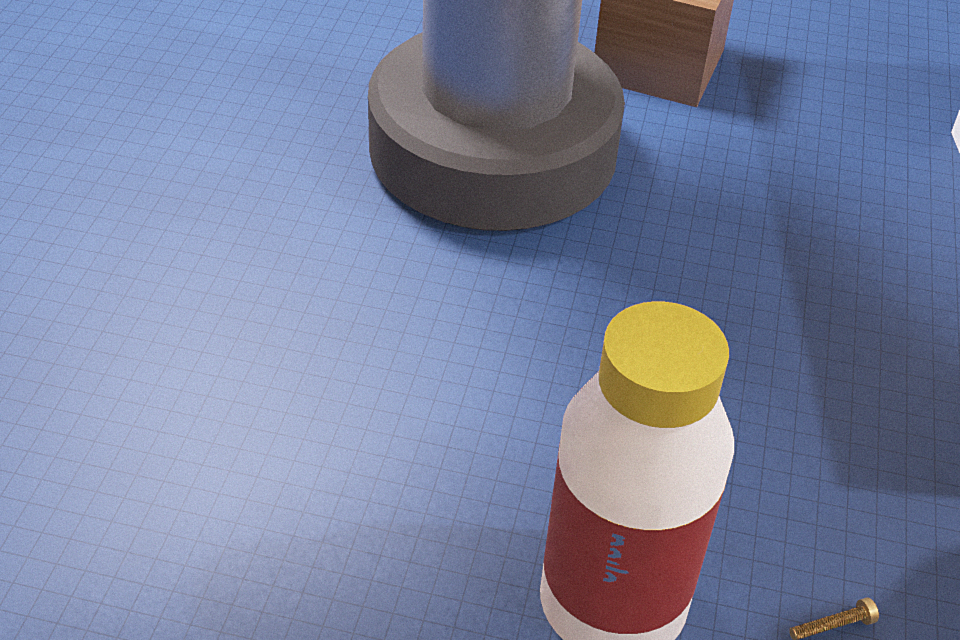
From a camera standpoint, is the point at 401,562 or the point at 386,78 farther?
the point at 386,78

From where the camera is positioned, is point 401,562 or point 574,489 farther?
point 401,562

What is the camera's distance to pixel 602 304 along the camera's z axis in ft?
1.564

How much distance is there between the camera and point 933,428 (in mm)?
441

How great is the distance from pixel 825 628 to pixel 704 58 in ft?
0.856

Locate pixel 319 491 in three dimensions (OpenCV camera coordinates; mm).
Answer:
(-51, 54, 412)

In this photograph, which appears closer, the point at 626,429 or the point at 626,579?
the point at 626,429

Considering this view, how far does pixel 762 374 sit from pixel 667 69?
16.3 centimetres

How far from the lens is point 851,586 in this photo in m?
0.395

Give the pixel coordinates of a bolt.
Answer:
(834, 621)

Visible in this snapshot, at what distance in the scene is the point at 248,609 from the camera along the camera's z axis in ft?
1.250

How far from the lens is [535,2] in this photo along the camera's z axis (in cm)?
45.2

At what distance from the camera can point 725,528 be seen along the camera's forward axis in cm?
40.9

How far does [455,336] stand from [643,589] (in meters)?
0.142

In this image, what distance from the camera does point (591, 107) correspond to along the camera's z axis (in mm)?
503

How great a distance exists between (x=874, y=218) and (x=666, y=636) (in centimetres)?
22.1

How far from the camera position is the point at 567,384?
448mm

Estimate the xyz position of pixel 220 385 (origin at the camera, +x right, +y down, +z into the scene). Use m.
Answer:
(-0.088, 0.022, 0.441)
